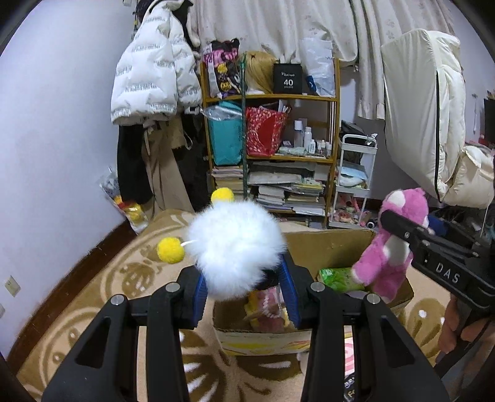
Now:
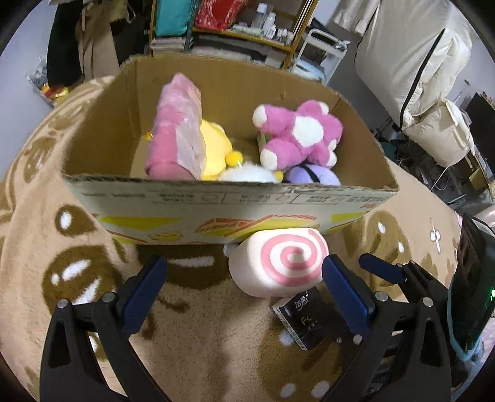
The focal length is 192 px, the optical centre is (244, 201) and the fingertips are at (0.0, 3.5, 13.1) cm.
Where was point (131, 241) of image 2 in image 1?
[236, 353]
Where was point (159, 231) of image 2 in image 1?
[260, 349]
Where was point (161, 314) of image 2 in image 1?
[251, 396]
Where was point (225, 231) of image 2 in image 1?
[299, 346]
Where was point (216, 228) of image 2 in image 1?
[293, 345]
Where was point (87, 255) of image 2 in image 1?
[199, 360]
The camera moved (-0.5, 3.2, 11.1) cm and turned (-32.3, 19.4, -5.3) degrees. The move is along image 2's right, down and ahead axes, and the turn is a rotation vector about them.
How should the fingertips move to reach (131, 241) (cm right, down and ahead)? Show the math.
In image 1: (236, 353)
Lens distortion: too large to triangulate
Depth by eye ≈ 14.1 cm
Right of the camera ≈ -9.7 cm
Down from the camera ≈ 3.4 cm
From the fingertips = (right, down, depth) - fingertips = (-9.7, 3.4, 14.1) - (0.0, 3.5, 13.1) = (-9.7, -0.1, 1.0) cm
Between the fingers? no
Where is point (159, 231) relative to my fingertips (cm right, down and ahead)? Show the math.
In image 1: (260, 349)
Lens distortion: too large to triangulate
Depth by eye ≈ 12.2 cm
Right of the camera ≈ -5.9 cm
Down from the camera ≈ 2.0 cm
From the fingertips = (right, down, depth) - fingertips = (-5.9, 2.0, 12.2) - (0.0, 3.5, 13.1) = (-5.9, -1.5, -0.9) cm
Between the fingers? no
